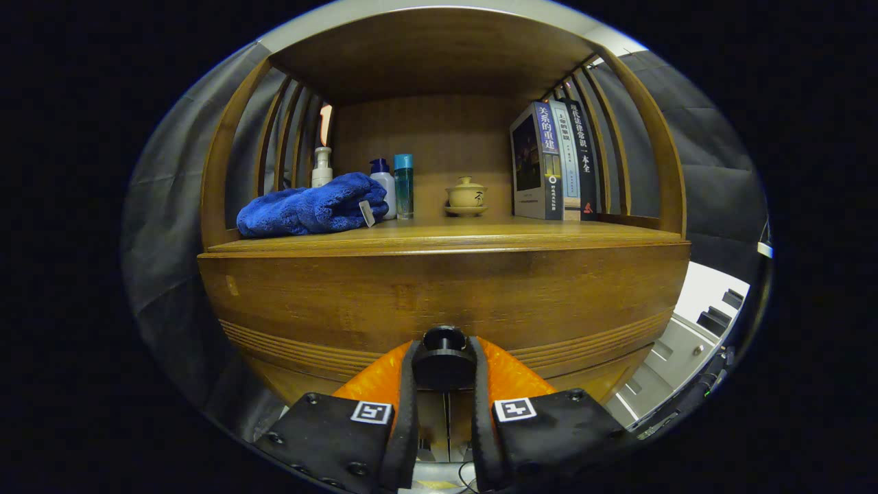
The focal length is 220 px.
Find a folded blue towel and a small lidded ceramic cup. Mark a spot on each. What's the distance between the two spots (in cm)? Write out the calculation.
Folded blue towel: pixel (312, 206), depth: about 18.4 cm
Small lidded ceramic cup: pixel (466, 196), depth: about 41.6 cm
Offset in the image plane: about 18.6 cm
Depth offset = 41.6 - 18.4 = 23.2 cm
Straight-line distance = sqrt(offset in the image plane^2 + depth offset^2) = sqrt(18.6^2 + 23.2^2) = 29.7 cm
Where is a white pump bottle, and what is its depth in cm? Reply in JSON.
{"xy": [322, 167], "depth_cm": 38.1}
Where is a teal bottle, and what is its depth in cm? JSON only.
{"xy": [404, 185], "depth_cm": 41.5}
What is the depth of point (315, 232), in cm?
20.5
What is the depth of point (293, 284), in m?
0.153
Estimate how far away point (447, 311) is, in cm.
15.6
